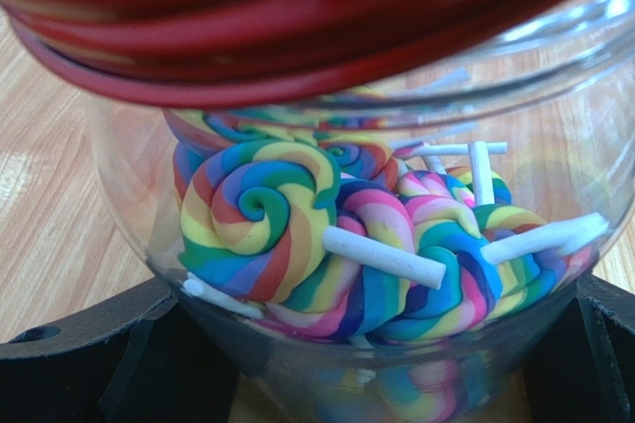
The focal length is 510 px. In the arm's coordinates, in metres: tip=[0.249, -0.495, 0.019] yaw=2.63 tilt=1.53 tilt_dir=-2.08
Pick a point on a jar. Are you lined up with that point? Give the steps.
Jar: at (372, 223)
Going straight down, the gripper lands at: (382, 258)
Offset right in the image ≈ -0.001 m
Offset up in the image ≈ -0.034 m (measured in the arm's xy plane; from this camera angle, the point appears above the landing spot)
Image right, in the arm's axes = (cos(yaw), sin(yaw)) = (cos(2.63), sin(2.63)) = (-0.872, 0.490)
Image up, in the arm's axes = (-sin(yaw), cos(yaw)) = (-0.490, -0.872)
Move = offset right · image right + offset up · image up = -0.001 · (-0.872, 0.490) + (-0.034) · (-0.490, -0.872) = (0.018, 0.029) m
Goal = tip + move = (0.249, -0.495) + (0.018, 0.029) = (0.267, -0.466) m
Distance to move = √(0.018² + 0.029²) = 0.034 m
Lined up (within 0.02 m)? 0.034 ≥ 0.02, so no
